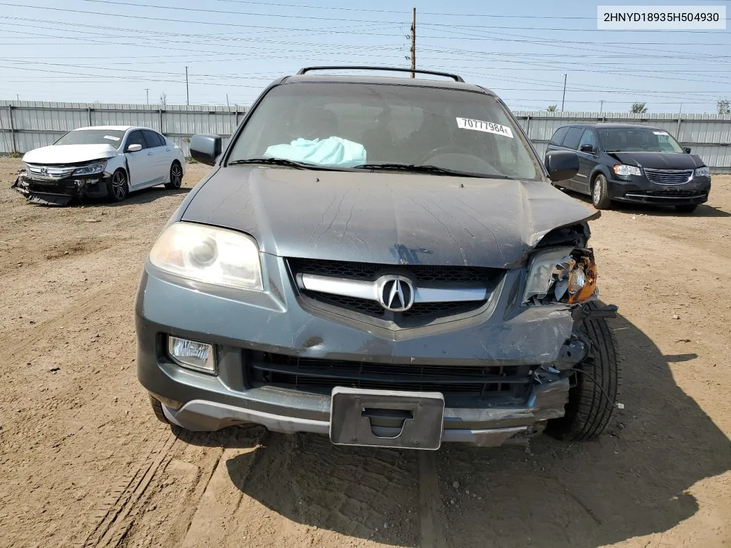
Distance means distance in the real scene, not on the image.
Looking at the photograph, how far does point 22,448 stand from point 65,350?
3.92ft

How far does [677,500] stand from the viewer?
2.38 metres

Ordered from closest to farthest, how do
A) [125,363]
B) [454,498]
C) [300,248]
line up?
[300,248], [454,498], [125,363]

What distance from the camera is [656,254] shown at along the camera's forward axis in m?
7.10

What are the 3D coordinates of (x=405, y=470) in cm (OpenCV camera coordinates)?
(18, 87, 250)

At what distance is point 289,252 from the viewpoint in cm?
197

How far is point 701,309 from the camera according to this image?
4.95m

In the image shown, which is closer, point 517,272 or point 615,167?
point 517,272

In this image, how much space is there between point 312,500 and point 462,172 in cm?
178

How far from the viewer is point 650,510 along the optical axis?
7.56 ft

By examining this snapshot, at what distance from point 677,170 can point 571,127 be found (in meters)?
2.91

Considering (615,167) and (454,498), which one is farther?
(615,167)

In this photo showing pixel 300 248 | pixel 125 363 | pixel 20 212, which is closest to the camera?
pixel 300 248

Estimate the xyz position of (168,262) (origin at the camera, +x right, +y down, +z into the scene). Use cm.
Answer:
(-74, -4, 212)

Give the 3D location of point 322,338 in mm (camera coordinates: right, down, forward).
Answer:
(-141, 215, 1863)

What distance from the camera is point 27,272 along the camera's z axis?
5531 millimetres

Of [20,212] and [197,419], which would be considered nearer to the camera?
[197,419]

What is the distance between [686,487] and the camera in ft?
8.09

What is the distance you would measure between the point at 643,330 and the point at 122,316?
402 cm

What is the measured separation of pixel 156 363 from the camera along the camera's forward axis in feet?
6.66

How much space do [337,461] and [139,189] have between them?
10187 mm

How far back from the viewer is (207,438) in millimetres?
2697

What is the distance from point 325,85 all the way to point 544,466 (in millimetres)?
2477
